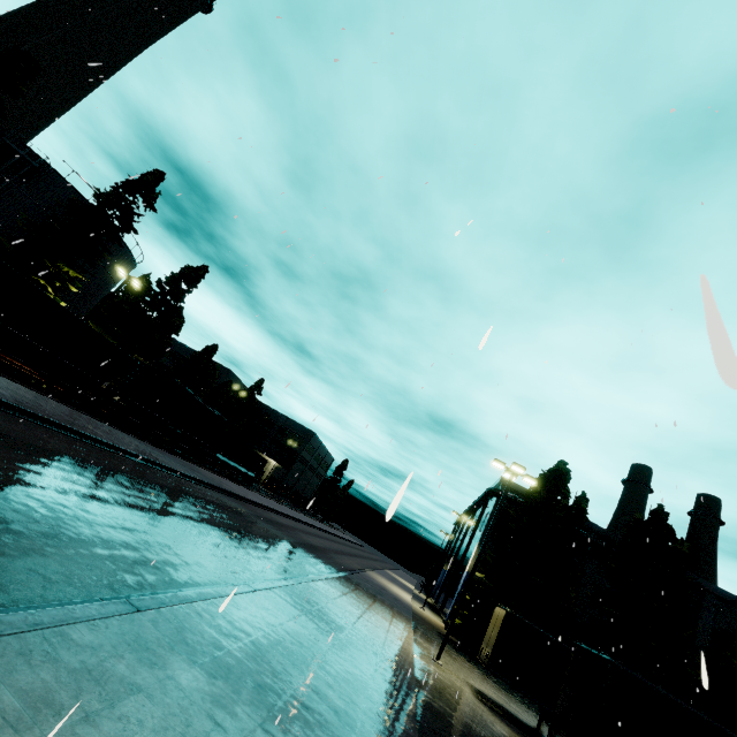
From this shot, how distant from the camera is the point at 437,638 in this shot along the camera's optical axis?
78.6ft

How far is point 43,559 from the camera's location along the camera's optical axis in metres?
6.19

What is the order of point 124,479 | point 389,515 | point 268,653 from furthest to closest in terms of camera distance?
point 124,479 > point 268,653 > point 389,515

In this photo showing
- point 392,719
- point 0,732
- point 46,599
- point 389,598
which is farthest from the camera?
point 389,598

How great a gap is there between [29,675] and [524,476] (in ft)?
67.8

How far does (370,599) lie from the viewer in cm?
2136

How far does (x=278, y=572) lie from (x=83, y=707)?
12.7 m

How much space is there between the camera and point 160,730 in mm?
3975

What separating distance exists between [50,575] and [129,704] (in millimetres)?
3095

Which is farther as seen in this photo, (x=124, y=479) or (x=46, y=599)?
(x=124, y=479)

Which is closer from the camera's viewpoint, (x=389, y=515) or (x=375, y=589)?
(x=389, y=515)

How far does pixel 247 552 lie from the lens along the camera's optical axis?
607 inches

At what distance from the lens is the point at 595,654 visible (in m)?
9.77

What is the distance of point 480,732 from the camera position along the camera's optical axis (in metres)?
11.1

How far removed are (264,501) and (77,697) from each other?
136 feet

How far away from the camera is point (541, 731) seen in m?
16.5

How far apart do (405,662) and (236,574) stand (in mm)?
6702

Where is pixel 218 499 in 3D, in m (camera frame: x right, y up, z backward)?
(-10.04, -8.73, -24.62)

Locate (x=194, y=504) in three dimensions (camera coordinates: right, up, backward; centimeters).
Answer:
(-852, -667, -1800)

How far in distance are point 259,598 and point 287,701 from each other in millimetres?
4350

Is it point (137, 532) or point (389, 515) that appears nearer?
point (389, 515)

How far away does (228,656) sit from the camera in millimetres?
6203

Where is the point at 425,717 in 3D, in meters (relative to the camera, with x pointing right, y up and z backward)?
(1.50, -9.20, -9.70)
